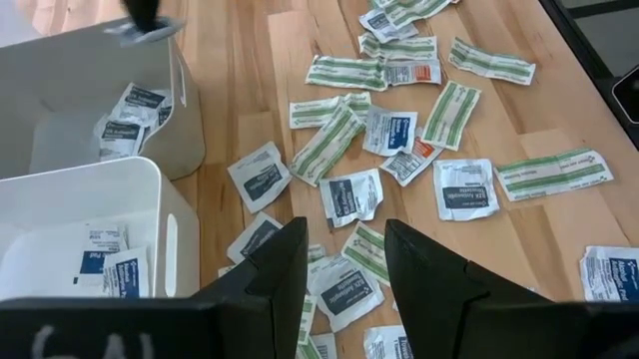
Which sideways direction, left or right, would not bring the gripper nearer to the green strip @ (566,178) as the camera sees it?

left

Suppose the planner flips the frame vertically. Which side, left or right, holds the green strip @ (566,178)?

right

